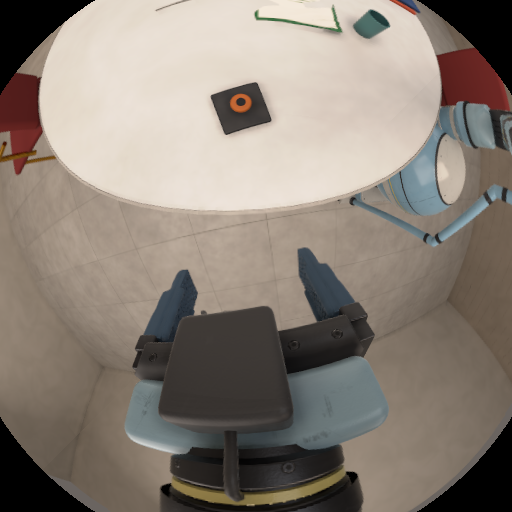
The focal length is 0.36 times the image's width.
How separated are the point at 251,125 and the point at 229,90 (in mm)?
93

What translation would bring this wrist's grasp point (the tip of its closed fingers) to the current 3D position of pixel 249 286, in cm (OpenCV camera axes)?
(-4.1, 22.5, 126.2)

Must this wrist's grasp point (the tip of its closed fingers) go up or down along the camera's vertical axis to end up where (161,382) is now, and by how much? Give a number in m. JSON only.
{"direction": "down", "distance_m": 0.035}

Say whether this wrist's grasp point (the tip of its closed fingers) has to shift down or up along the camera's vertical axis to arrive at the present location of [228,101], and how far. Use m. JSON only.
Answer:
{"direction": "up", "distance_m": 0.319}

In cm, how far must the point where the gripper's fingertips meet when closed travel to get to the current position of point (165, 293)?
6.8

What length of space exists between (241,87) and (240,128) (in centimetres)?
9.6

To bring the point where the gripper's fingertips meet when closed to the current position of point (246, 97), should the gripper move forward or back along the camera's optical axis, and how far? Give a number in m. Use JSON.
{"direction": "forward", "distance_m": 0.089}

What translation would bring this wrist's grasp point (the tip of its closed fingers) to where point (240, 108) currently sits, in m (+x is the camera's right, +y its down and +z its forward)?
(-0.018, -0.285, 0.099)

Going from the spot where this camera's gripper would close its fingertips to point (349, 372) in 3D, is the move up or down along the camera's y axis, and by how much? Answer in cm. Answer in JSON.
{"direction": "down", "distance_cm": 2.4}

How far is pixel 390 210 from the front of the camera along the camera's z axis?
1197mm

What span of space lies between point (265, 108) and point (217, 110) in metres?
0.10

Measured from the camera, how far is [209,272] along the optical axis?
4.368 ft

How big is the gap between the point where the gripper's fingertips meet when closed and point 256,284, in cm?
127.5

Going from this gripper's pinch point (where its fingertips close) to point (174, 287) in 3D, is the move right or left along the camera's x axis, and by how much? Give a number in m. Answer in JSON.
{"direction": "left", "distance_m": 0.052}

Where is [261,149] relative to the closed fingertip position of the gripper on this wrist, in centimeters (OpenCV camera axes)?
(2.1, -23.3, 17.2)

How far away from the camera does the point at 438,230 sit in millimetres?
1329

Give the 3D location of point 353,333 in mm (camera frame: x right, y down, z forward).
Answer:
(38, 30, 60)

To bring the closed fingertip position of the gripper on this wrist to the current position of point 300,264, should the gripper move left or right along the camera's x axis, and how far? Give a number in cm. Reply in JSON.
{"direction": "right", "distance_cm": 4.6}

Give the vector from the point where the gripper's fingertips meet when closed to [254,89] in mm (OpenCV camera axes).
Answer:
(7, -346, 98)

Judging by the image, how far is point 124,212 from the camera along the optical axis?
3.437ft
